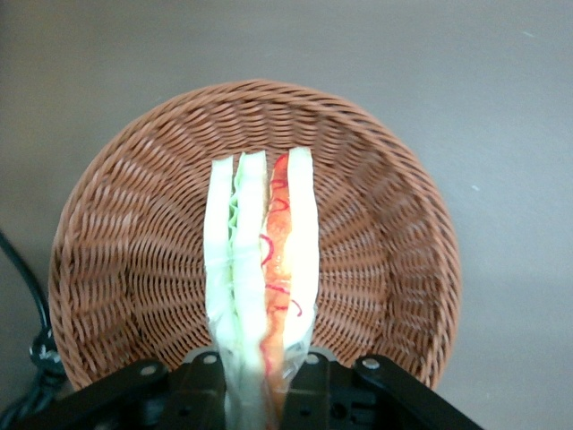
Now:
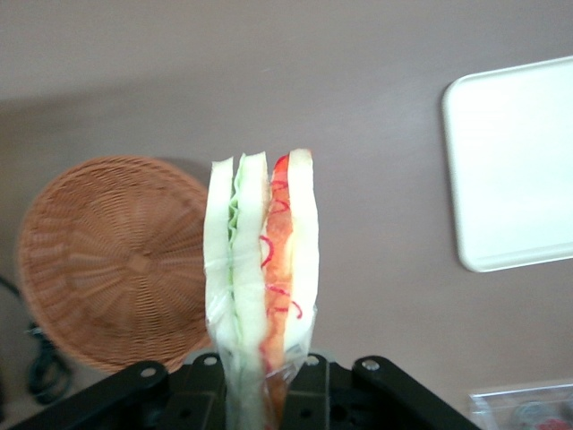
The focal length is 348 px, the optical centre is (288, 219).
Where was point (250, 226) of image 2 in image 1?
moved
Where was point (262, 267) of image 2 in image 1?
moved
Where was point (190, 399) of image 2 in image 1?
on the gripper
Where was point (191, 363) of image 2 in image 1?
on the gripper
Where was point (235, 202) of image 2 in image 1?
moved
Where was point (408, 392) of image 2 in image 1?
on the gripper
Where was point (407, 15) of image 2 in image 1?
out of view
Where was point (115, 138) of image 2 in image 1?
[270, 74]
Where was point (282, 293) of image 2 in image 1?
moved
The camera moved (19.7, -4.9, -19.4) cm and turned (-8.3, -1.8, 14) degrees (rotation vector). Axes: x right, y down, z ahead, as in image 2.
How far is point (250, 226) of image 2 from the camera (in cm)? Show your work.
In image 1: it moved, so can't triangulate
Depth by eye ≈ 12.8 cm
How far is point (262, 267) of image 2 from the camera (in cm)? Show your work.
In image 1: it moved, so can't triangulate
Depth by eye ≈ 12.2 cm
